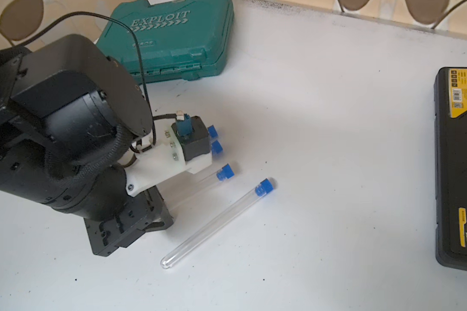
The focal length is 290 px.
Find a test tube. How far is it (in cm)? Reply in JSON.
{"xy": [259, 192], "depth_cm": 36.6}
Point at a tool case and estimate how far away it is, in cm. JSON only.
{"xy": [183, 30], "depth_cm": 50.9}
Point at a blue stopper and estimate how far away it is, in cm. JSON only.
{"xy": [225, 172], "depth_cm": 39.5}
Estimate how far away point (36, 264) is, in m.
0.394
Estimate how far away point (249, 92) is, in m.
0.475
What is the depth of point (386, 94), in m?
0.416
